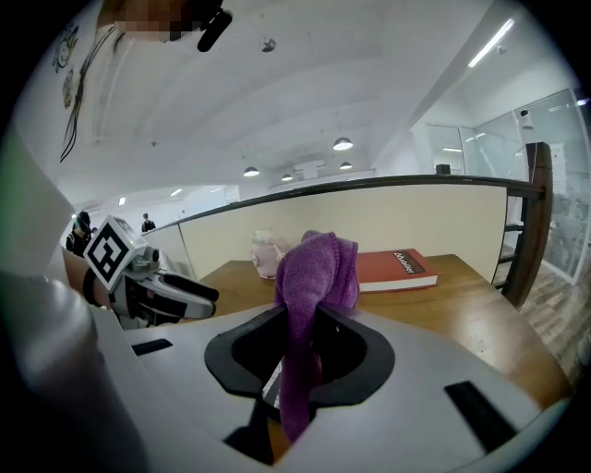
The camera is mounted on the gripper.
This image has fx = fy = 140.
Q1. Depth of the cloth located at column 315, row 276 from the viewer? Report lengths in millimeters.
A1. About 100 mm

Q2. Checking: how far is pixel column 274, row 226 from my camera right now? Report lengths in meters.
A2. About 0.551 m

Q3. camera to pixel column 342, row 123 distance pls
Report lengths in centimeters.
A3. About 347.6 cm

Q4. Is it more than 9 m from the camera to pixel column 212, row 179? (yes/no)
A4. No

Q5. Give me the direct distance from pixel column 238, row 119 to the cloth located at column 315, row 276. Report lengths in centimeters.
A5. About 438.6 cm

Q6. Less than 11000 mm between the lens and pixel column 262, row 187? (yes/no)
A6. Yes

